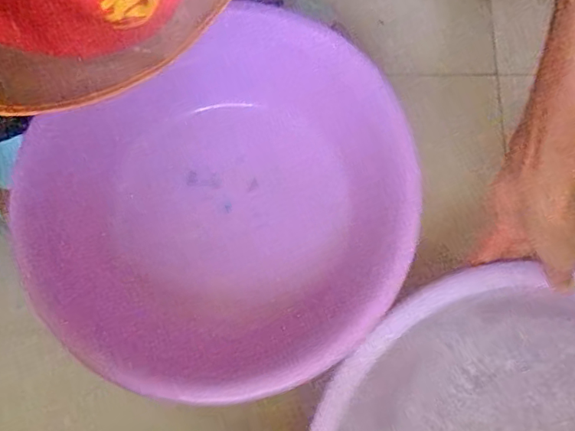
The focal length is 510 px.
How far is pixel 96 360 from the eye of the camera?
43.8cm

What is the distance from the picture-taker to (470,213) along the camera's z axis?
598mm

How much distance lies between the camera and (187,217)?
0.563m

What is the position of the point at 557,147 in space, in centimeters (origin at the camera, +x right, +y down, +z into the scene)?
(17.9, -4.5, 34.0)

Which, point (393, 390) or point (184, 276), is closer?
point (393, 390)

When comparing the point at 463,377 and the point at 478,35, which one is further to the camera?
the point at 478,35

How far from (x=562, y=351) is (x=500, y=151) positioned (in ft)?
0.820

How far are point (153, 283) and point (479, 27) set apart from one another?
0.500 m

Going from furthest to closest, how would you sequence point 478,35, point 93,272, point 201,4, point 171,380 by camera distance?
1. point 478,35
2. point 93,272
3. point 171,380
4. point 201,4

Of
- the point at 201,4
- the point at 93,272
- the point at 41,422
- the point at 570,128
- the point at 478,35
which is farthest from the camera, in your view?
the point at 478,35

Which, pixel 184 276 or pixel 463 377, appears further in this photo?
pixel 184 276

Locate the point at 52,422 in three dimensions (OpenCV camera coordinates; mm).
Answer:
(-261, 229, 570)

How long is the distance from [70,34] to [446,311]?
0.371 meters

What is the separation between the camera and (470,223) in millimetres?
594

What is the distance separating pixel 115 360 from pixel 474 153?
45.7 cm

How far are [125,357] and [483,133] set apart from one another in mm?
471

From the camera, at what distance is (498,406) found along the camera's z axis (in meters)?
0.450

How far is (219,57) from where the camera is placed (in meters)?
0.558

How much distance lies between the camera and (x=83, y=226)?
0.502 metres

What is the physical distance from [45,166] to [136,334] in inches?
7.42

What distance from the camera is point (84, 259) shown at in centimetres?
48.9

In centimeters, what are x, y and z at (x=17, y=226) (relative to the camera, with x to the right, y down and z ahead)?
(-24.7, 1.0, 46.1)

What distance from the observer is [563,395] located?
1.488ft
